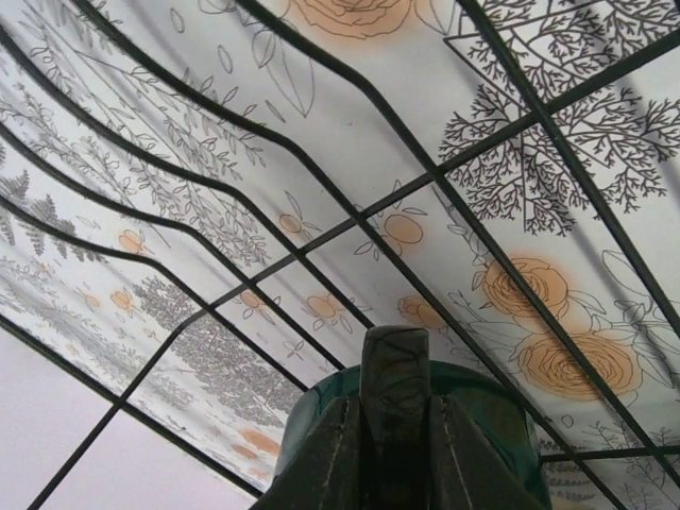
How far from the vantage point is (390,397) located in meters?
0.080

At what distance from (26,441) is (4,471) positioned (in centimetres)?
2.1

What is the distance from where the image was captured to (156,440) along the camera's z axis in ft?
1.383

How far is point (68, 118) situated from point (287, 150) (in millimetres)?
90

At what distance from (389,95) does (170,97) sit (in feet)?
0.238

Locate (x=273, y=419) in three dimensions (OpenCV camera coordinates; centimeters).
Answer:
(-4.1, 10.2, 29.2)

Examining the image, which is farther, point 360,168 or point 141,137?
point 141,137

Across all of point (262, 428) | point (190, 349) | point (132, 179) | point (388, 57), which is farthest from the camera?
point (262, 428)

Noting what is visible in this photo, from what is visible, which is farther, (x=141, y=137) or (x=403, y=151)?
(x=141, y=137)

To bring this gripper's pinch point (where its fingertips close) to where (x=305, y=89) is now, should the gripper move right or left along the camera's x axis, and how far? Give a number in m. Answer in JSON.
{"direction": "left", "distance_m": 0.021}

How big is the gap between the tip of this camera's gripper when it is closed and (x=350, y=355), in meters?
0.114

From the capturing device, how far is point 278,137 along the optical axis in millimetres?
141

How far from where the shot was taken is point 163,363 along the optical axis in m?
0.299

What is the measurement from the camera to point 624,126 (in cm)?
9.8

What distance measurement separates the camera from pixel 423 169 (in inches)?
5.01

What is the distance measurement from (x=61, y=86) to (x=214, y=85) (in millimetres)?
65

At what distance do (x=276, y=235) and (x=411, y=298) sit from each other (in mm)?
54

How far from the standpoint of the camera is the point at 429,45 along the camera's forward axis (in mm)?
104

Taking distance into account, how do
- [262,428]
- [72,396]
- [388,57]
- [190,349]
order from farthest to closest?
1. [72,396]
2. [262,428]
3. [190,349]
4. [388,57]

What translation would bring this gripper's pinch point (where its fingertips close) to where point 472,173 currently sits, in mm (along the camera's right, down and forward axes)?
(25, -56, 27)

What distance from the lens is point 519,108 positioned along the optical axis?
0.105m

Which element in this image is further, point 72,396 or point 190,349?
point 72,396

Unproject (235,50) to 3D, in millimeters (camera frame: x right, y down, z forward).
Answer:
(-28, -55, 127)

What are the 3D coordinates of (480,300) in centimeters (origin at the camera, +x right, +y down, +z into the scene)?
(4.8, 1.5, 15.2)

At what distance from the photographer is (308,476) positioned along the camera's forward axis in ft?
0.201

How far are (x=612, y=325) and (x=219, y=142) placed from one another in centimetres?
13.8

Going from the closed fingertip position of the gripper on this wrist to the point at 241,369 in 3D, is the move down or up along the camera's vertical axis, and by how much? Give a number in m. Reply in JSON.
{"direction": "down", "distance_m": 0.029}
